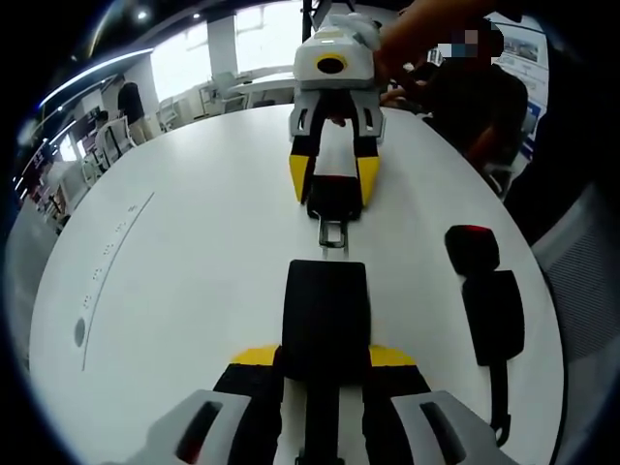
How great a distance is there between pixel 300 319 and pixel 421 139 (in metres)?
0.418

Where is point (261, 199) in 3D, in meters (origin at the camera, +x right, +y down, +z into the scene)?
(-0.066, -0.054, 0.218)

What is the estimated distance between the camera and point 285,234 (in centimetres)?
18.5

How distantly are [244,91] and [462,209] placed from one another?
1.926 meters

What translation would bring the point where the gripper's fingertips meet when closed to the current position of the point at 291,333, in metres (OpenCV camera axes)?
(-0.019, -0.013, -0.015)

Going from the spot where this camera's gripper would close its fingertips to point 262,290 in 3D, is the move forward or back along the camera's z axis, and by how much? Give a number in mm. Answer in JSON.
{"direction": "forward", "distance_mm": 36}

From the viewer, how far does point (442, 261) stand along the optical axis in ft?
0.540

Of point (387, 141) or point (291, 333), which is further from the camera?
point (387, 141)

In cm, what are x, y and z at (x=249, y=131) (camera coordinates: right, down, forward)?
(-15.0, -24.8, 36.6)

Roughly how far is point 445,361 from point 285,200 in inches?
8.39

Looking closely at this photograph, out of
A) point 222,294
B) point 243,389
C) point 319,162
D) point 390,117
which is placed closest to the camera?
point 243,389

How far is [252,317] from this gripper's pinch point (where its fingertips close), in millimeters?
58

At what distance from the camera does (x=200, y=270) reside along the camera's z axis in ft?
0.530

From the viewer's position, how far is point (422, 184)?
0.774ft

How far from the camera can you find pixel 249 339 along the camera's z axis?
12.8 cm

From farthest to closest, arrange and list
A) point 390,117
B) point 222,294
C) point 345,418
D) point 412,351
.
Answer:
point 390,117 > point 222,294 > point 412,351 > point 345,418

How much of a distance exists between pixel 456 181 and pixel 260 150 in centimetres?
31.4

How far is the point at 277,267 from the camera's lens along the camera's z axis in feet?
0.537

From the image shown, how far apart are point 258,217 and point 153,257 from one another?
5.15 inches

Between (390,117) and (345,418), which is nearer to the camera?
(345,418)

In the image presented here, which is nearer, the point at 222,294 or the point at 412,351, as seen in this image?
the point at 412,351

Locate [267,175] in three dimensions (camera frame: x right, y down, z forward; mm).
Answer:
(-67, -93, 247)

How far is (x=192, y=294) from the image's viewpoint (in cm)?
14.8

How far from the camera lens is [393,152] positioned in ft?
0.950

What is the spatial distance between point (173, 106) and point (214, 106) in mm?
840

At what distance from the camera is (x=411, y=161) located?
10.80 inches

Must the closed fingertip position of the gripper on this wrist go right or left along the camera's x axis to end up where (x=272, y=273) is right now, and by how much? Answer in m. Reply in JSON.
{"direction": "left", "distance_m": 0.041}
